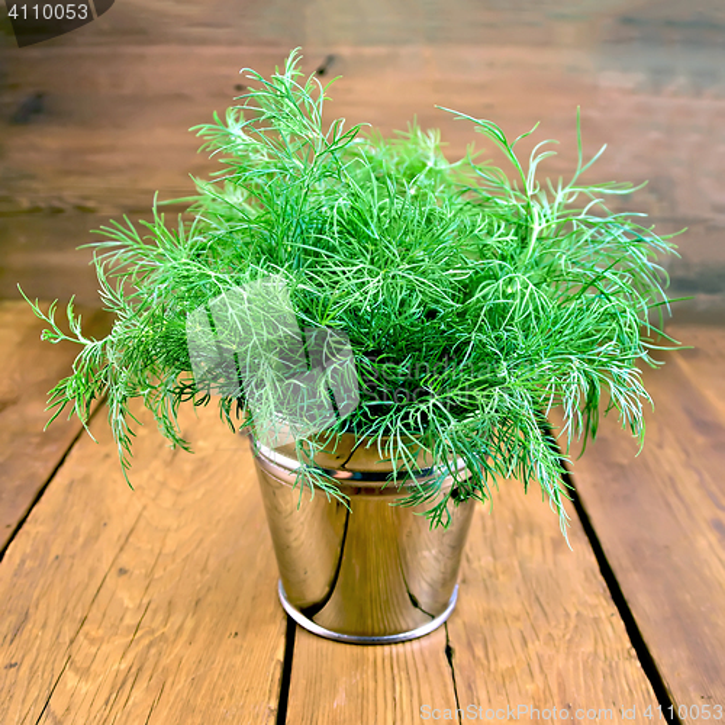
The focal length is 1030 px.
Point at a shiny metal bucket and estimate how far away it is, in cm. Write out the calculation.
Pixel: (360, 550)
Edge pixels: (253, 448), (444, 619)
Apparent size = sqrt((444 - 253)^2 + (619 - 448)^2) = 256 px
True size: about 10.7 cm
Distance = focal length * true size / apparent size = 1030 * 10.7 / 256 = 43.1 cm
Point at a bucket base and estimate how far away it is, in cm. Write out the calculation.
Pixel: (363, 638)
Edge pixels: (284, 609), (438, 627)
Apparent size = sqrt((438 - 284)^2 + (627 - 609)^2) = 155 px
True size: about 6.7 cm
Distance = focal length * true size / apparent size = 1030 * 6.7 / 155 = 44.5 cm
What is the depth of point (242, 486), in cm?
53.9
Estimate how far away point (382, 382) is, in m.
0.380
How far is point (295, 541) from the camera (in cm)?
43.0
